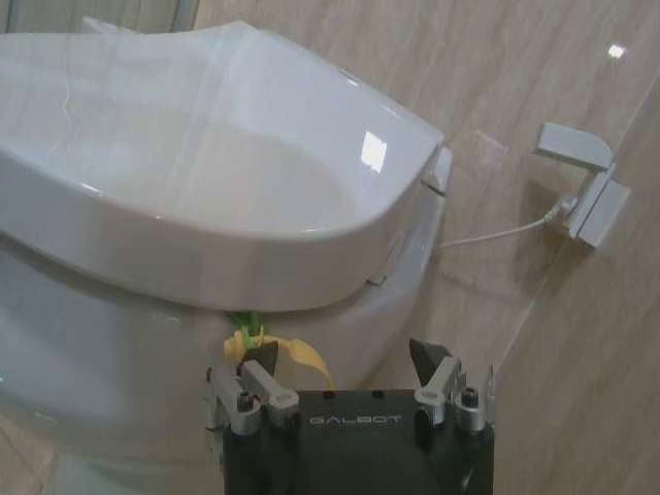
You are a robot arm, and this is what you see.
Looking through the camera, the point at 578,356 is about 486mm away.
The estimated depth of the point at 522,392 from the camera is 594mm.
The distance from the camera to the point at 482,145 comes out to 749mm.
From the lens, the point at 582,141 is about 575mm away.
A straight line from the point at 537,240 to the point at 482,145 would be 195mm long.
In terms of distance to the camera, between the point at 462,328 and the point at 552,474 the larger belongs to the point at 462,328.
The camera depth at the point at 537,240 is 714mm.
